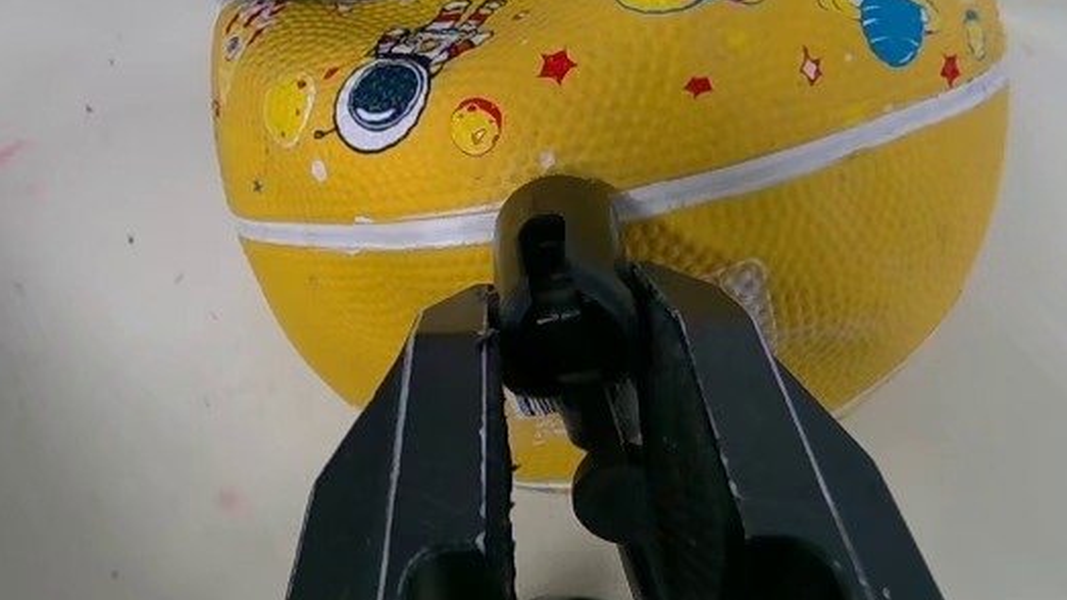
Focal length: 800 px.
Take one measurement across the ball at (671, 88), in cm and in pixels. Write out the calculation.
True size ≈ 15.2 cm
Endpoints: (215, 88), (1006, 88)
Apparent size = 1006 - 215 = 791 px
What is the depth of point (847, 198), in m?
0.125
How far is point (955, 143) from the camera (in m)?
0.137
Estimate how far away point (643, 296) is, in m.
0.093
